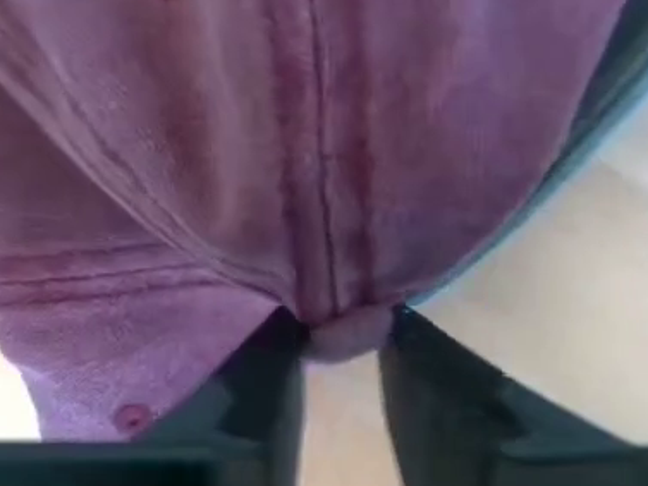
Input: In the actual world, the point at (x=33, y=143) is how far from the point at (x=7, y=206)? (in m)
Output: 0.016
Input: Find the real distance, not the image one, between the point at (x=611, y=320) and the point at (x=220, y=158). (in m)
Output: 0.110
Input: I'd like to know which is nearer the camera: the point at (x=624, y=191) or the point at (x=200, y=297).
Output: point at (x=200, y=297)
Input: What distance is the point at (x=220, y=158) from the camera at? (in m)
Output: 0.091
Input: Give an estimate of the distance between the point at (x=391, y=151) and the point at (x=200, y=297). (in m)
Output: 0.059
Input: Find which of the point at (x=391, y=151) and the point at (x=7, y=206) lies farther from the camera.
Output: point at (x=7, y=206)
Input: From where the camera stands, is the point at (x=611, y=320) or the point at (x=33, y=143) closer?
Output: point at (x=33, y=143)
